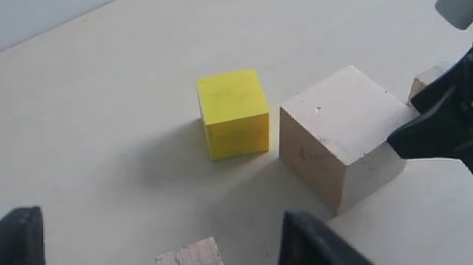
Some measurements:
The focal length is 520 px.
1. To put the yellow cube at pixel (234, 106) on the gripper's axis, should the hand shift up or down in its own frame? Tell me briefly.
The gripper should go down.
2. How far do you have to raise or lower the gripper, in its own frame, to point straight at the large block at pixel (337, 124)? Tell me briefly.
Move the gripper 9.0 centimeters down.
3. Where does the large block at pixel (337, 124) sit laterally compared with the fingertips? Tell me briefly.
14.3 centimeters right, roughly.
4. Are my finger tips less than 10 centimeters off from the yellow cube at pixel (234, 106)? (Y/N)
N.
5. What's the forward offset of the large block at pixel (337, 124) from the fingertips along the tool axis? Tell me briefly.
29.4 centimeters or so.
